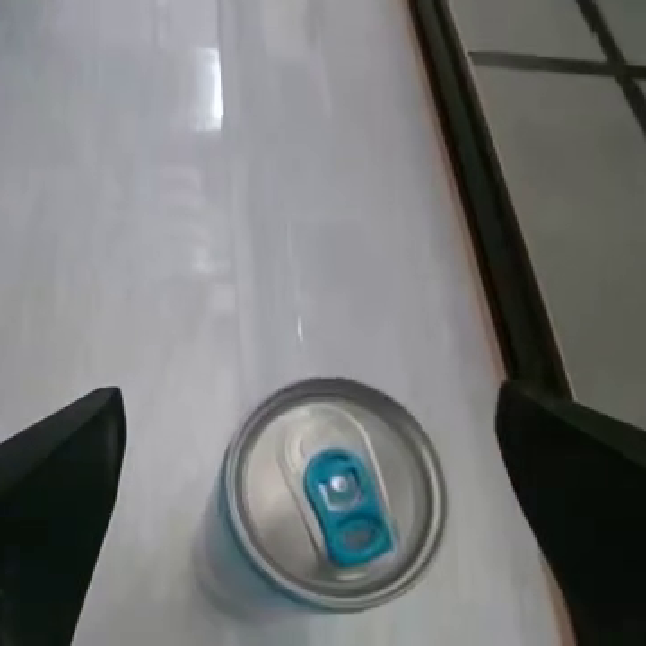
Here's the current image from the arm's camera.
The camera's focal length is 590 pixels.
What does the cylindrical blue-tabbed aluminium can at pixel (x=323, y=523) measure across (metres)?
0.053 metres
